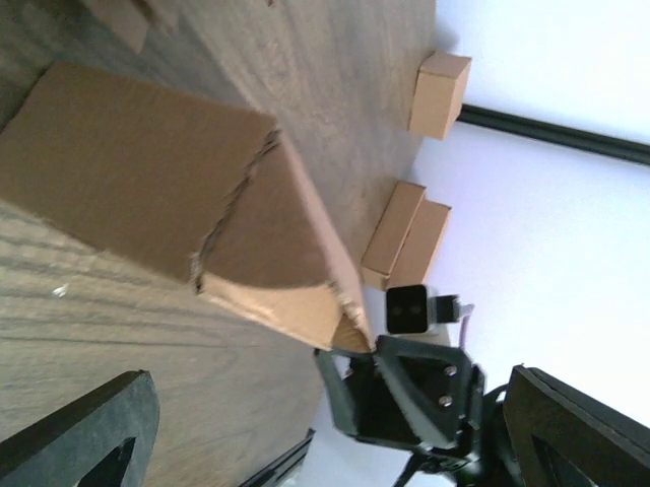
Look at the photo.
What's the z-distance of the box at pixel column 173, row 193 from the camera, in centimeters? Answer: 10.9 centimeters
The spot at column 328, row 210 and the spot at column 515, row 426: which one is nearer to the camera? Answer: the spot at column 515, row 426
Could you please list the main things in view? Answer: Cardboard boxes, robot grippers, a wooden-looking surface
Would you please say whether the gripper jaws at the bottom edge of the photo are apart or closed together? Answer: The jaws are apart, with a wide gap between them.
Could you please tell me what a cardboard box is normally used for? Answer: Storing, packing or shipping things
